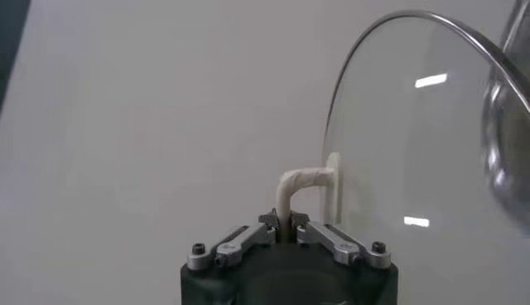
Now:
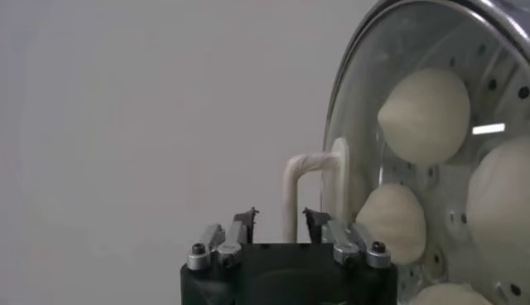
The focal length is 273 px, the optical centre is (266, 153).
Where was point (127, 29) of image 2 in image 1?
out of view
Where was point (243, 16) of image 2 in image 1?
out of view
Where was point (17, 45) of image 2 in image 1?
out of view
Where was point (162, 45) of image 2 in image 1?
out of view
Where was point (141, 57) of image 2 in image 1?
out of view
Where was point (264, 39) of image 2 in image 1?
out of view
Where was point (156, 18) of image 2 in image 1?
out of view
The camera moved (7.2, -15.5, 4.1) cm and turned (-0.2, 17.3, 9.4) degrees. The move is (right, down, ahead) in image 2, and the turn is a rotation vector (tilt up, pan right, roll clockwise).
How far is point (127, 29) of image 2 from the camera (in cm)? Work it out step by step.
In image 1: out of view, so can't triangulate
Estimated depth ≈ 52.2 cm
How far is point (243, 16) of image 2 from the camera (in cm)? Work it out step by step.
In image 1: out of view, so can't triangulate
Estimated depth ≈ 55.6 cm
